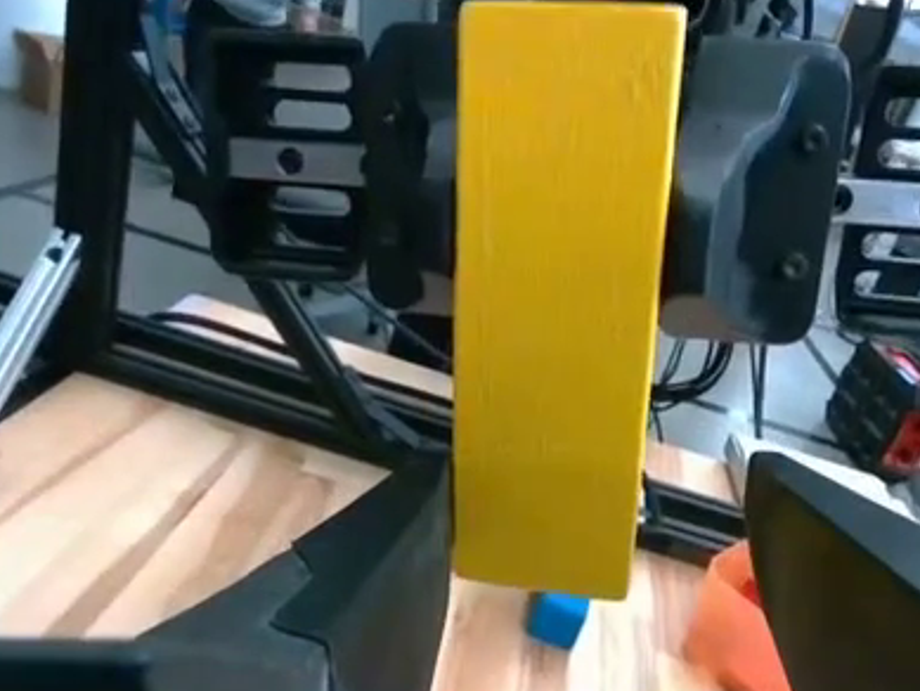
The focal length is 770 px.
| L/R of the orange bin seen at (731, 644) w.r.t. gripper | Right. |
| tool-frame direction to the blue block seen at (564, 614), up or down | Down. |
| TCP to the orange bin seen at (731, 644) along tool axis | 28.9 cm. |
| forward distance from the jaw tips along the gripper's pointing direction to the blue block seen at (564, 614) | 28.3 cm. |
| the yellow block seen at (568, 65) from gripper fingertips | 5.7 cm. |
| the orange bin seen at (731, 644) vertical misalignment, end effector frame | 28.0 cm down. |
